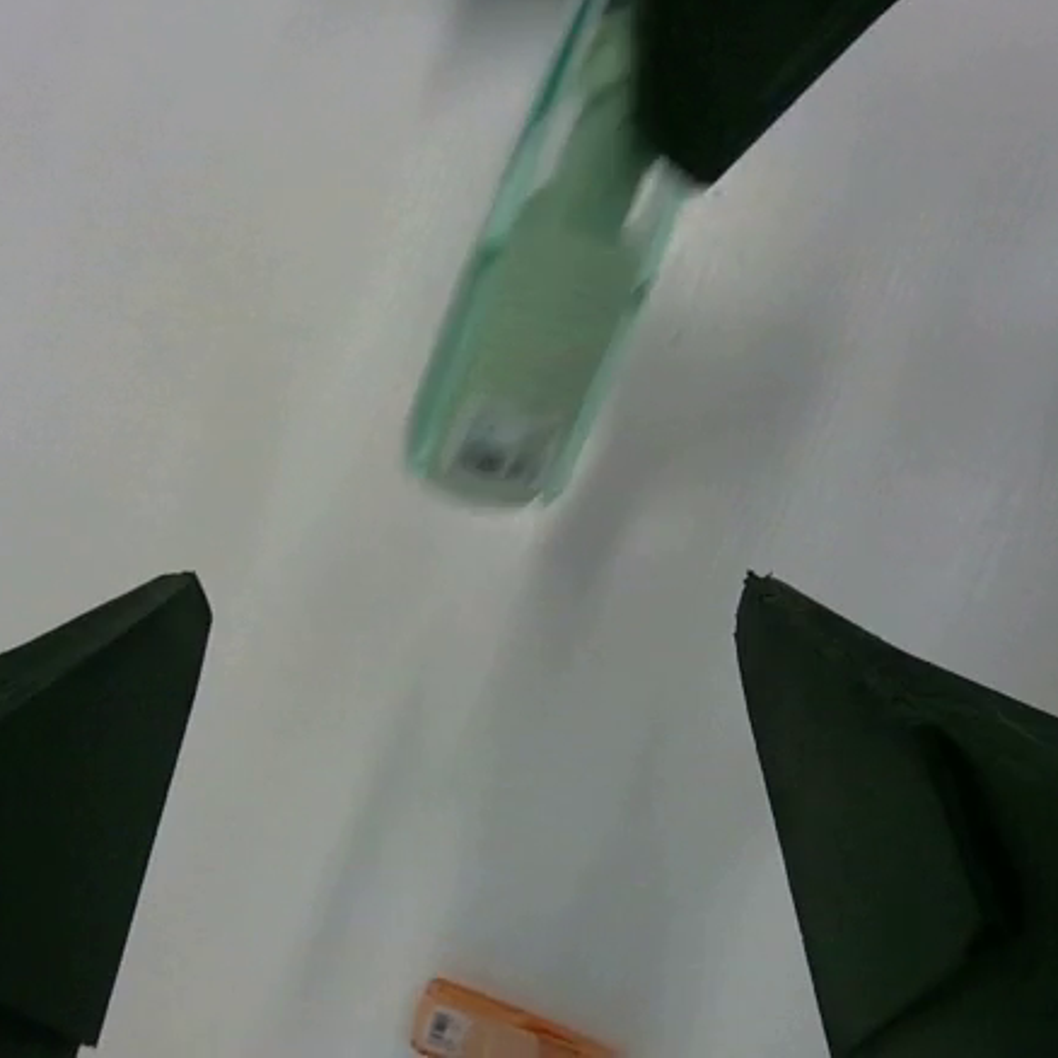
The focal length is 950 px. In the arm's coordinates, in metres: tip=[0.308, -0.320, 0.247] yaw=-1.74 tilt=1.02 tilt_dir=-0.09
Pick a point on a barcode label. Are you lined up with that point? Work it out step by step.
Barcode label: at (450, 1022)
Where the gripper would land if lowered vertically: (560, 608)
Gap right in the picture: about -0.044 m
Gap up in the picture: about -0.156 m
Picture right, in the arm's axes = (cos(yaw), sin(yaw)) = (cos(-1.74), sin(-1.74)) = (-0.168, -0.986)
Picture up, in the arm's axes = (-sin(yaw), cos(yaw)) = (0.986, -0.168)
Move = gap right * picture right + gap up * picture up = -0.044 * (-0.168, -0.986) + (-0.156) * (0.986, -0.168) = (-0.146, 0.070) m
Goal = tip + move = (0.308, -0.320) + (-0.146, 0.070) = (0.162, -0.250) m
Length of the move = sqrt((-0.146)^2 + 0.070^2) = 0.162 m
Lined up (within 0.02 m)? 0.162 >= 0.02, so no
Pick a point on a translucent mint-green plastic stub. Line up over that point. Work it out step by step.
Translucent mint-green plastic stub: at (561, 266)
Where the gripper would land if lowered vertically: (560, 608)
Gap right in the picture: about 0.018 m
Gap up in the picture: about 0.044 m
Picture right, in the arm's axes = (cos(yaw), sin(yaw)) = (cos(-1.74), sin(-1.74)) = (-0.168, -0.986)
Picture up, in the arm's axes = (-sin(yaw), cos(yaw)) = (0.986, -0.168)
Move = gap right * picture right + gap up * picture up = 0.018 * (-0.168, -0.986) + 0.044 * (0.986, -0.168) = (0.040, -0.025) m
Goal = tip + move = (0.308, -0.320) + (0.040, -0.025) = (0.348, -0.345) m
Length of the move = sqrt(0.040^2 + (-0.025)^2) = 0.047 m
Lined up before the move (within 0.02 m)? 0.047 >= 0.02, so no
